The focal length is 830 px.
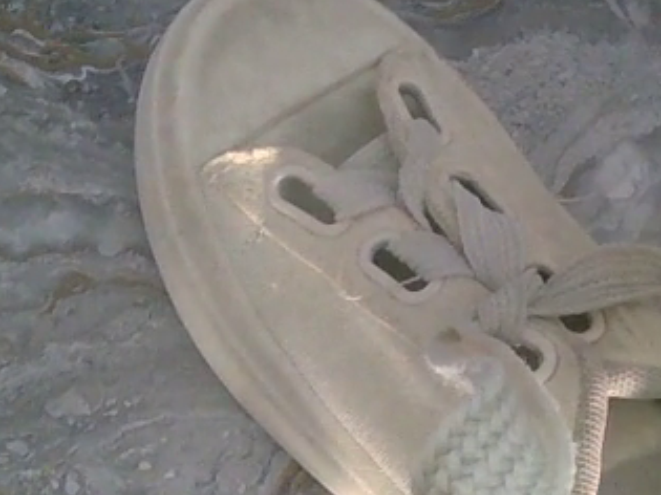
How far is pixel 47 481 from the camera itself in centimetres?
22.3

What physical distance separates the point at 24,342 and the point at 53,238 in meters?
0.031

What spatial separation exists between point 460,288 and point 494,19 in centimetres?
15.0

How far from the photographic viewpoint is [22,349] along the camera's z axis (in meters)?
0.237

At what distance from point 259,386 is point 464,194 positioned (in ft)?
0.237

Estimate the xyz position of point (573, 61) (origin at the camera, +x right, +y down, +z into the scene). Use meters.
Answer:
(0.086, -0.066, 0.288)

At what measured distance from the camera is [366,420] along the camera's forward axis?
0.186m

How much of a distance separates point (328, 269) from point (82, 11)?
0.138 metres

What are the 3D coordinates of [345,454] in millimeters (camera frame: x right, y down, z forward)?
(3, 49, 194)

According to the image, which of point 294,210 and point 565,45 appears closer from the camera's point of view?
point 294,210

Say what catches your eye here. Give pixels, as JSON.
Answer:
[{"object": "lace", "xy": [485, 483]}]

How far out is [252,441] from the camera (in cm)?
23.0

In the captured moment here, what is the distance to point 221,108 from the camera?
21.4 centimetres

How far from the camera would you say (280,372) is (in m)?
0.200

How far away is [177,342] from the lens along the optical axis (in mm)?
240

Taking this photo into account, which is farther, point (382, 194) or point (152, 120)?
point (152, 120)

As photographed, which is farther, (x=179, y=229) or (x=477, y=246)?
(x=179, y=229)

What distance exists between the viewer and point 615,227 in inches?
10.38
